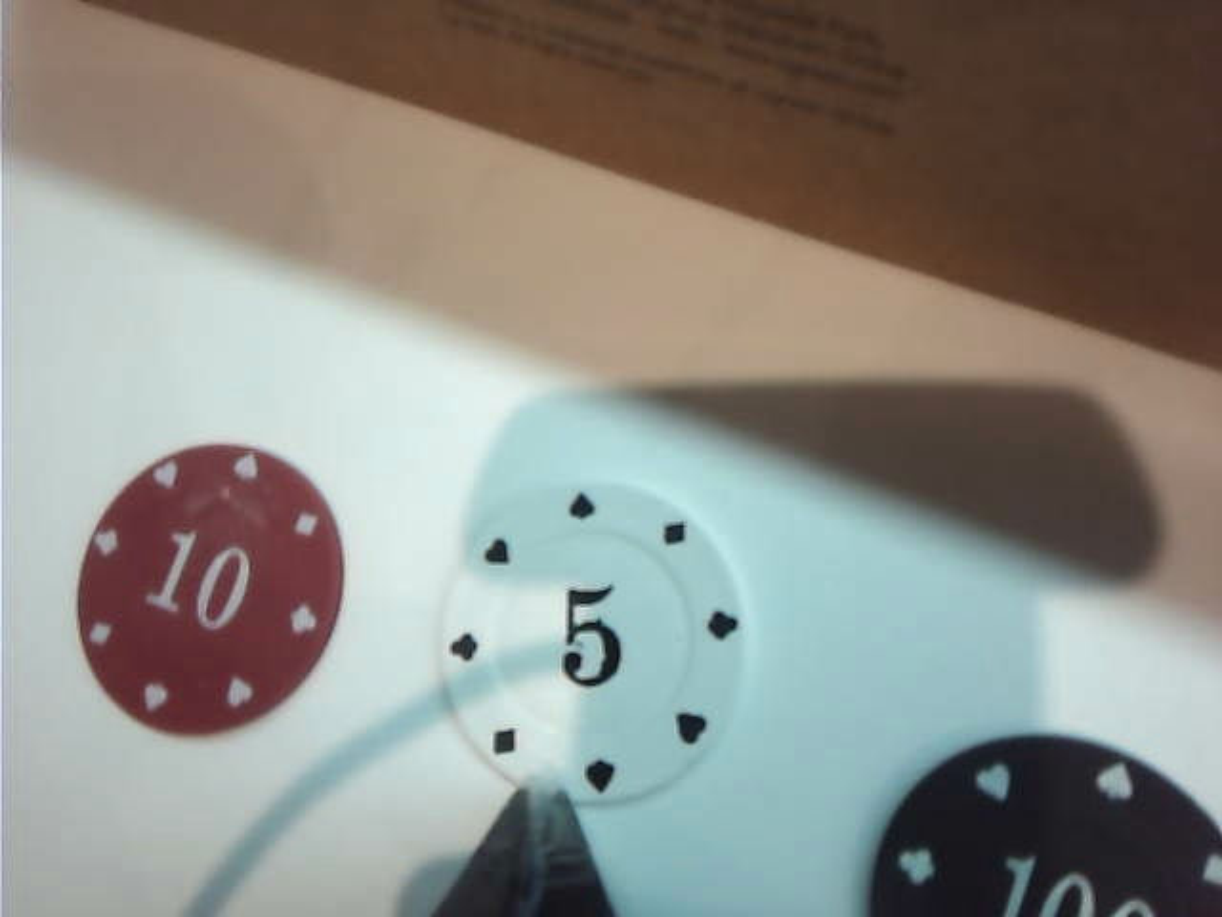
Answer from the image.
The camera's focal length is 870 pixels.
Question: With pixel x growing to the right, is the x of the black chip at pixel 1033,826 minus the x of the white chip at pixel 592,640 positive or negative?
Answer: positive

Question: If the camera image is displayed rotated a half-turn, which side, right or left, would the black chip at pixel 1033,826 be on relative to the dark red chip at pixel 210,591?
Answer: left

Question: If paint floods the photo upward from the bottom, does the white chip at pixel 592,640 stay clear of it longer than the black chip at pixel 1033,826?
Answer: yes

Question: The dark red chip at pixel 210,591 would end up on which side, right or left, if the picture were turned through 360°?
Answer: left

